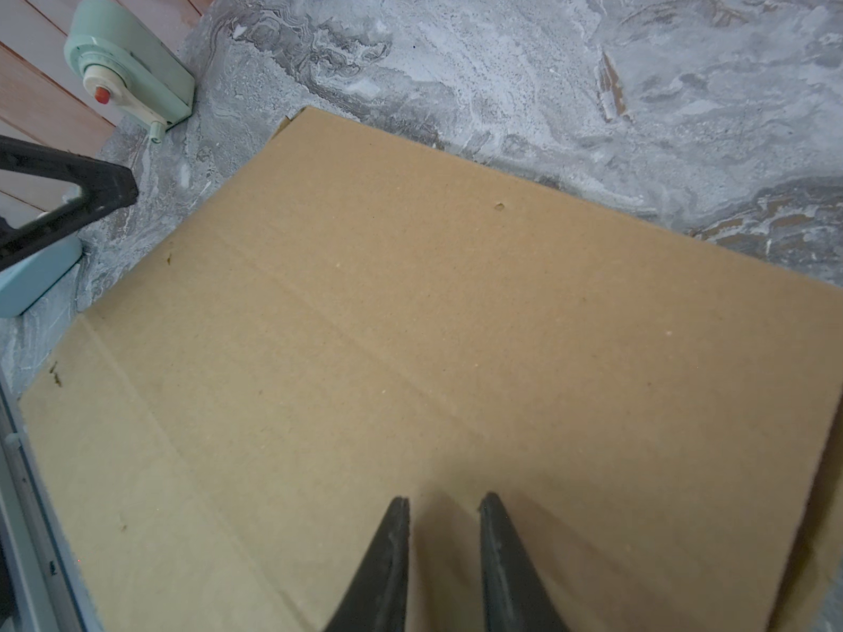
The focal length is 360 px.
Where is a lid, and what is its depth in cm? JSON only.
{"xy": [455, 330], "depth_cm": 12.6}
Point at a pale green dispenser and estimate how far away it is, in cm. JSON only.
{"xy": [124, 72], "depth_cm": 31.7}
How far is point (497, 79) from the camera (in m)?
0.24
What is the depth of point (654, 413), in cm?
10.0
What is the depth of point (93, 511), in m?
0.14
